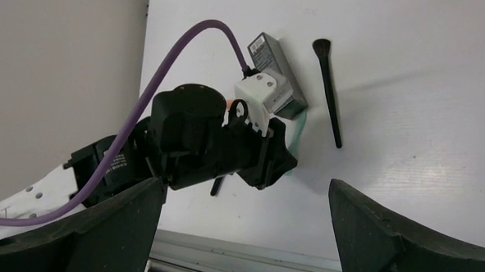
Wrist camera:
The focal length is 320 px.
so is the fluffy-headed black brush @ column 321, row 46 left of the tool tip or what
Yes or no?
No
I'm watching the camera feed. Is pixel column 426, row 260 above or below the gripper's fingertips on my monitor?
Below
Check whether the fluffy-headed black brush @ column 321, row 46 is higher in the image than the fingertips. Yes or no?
Yes
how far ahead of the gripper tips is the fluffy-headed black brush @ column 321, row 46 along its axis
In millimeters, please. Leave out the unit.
355
